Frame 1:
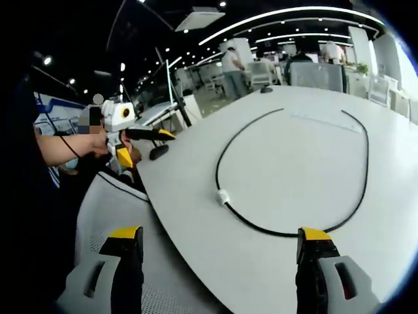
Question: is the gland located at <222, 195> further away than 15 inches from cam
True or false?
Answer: False

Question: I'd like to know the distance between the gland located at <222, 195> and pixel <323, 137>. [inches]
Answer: About 13.5 inches

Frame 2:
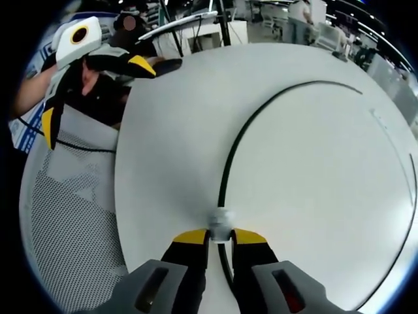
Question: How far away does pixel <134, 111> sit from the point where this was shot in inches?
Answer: About 9.6 inches

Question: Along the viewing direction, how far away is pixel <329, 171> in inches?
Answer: About 5.0 inches

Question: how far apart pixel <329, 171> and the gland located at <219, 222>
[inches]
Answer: About 5.6 inches

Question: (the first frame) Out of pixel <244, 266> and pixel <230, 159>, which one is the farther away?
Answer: Pixel <230, 159>

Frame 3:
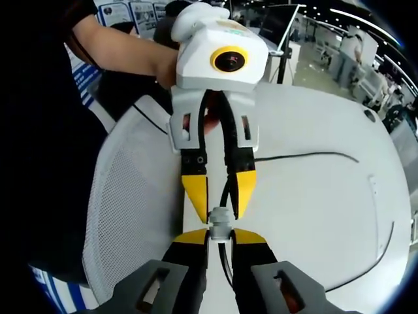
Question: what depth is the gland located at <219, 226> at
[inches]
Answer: About 4.3 inches

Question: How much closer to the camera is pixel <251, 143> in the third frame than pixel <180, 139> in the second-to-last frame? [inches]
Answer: 2.2 inches

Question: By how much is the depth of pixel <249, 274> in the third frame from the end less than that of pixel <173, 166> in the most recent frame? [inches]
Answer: 6.6 inches

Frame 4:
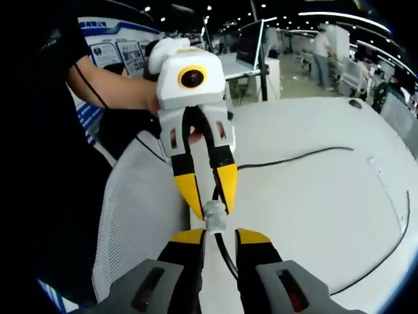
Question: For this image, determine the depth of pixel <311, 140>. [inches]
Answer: About 13.8 inches

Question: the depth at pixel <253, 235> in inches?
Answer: About 3.4 inches

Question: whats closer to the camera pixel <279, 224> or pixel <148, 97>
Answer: Pixel <148, 97>

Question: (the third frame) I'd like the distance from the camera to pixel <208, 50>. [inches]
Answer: About 2.6 inches

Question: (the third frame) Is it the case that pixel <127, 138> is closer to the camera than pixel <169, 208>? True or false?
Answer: True

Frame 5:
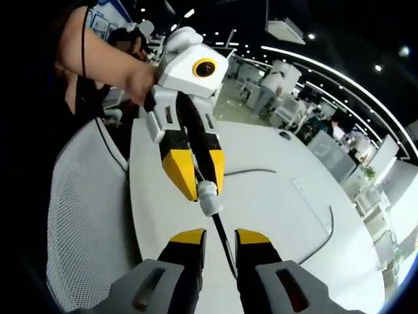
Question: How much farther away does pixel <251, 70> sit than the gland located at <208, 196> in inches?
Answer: About 163.6 inches

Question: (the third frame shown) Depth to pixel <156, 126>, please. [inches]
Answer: About 11.0 inches

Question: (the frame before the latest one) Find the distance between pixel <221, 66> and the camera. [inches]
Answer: About 4.4 inches

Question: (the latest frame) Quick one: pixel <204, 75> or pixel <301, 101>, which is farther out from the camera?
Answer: Pixel <301, 101>

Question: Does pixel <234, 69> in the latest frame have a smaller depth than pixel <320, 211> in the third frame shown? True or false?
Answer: False

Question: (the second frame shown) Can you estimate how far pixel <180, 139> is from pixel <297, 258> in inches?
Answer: About 7.8 inches

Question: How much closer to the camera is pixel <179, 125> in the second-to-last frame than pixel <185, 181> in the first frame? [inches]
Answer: 8.6 inches

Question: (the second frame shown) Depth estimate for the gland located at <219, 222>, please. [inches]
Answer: About 4.2 inches

